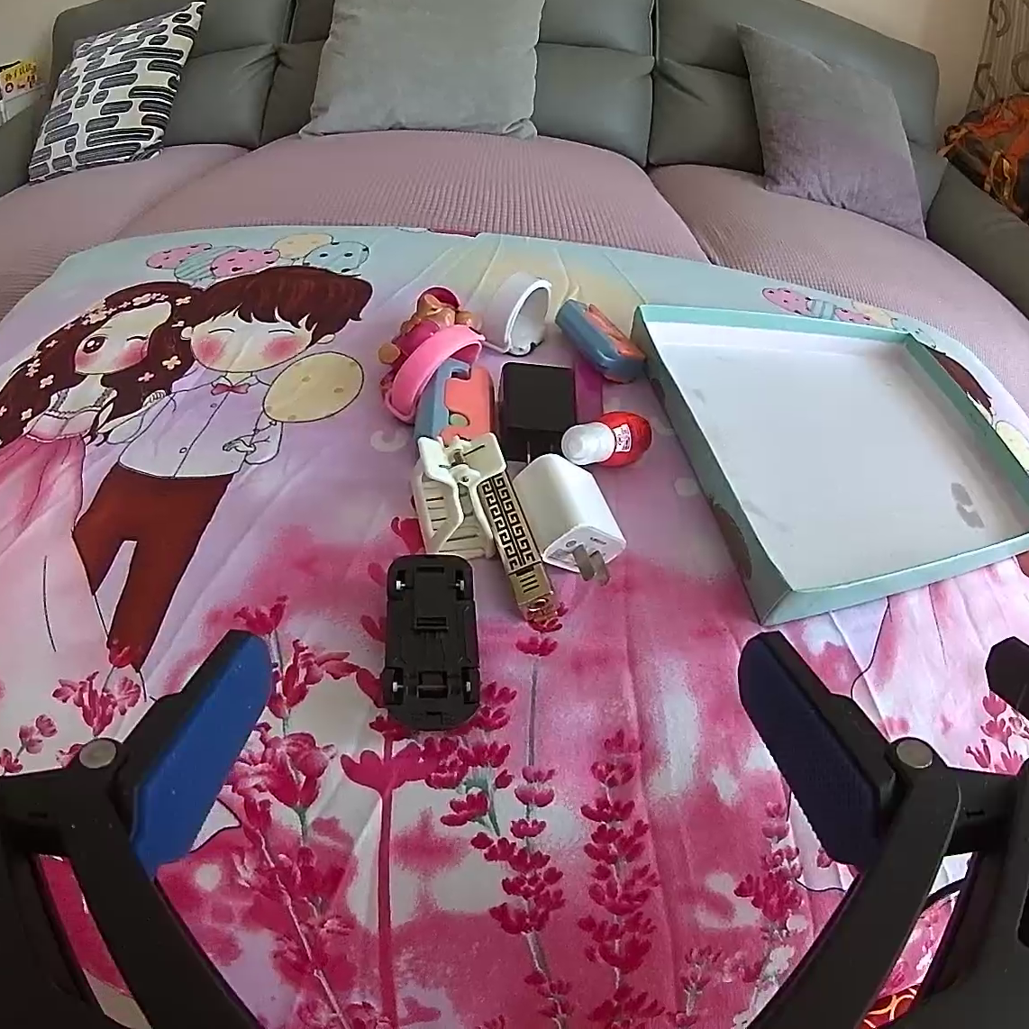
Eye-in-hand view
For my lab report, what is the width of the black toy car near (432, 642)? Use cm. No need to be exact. Approximately 3 cm.
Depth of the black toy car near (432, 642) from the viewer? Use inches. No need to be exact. Estimated at 8 in.
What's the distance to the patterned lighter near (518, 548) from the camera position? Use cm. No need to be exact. Somewhere near 23 cm.
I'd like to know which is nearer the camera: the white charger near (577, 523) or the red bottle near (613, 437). The white charger, I think.
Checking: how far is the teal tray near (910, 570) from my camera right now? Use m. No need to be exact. Depth: 0.22 m.
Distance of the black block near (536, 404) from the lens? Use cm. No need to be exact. Its depth is about 29 cm.
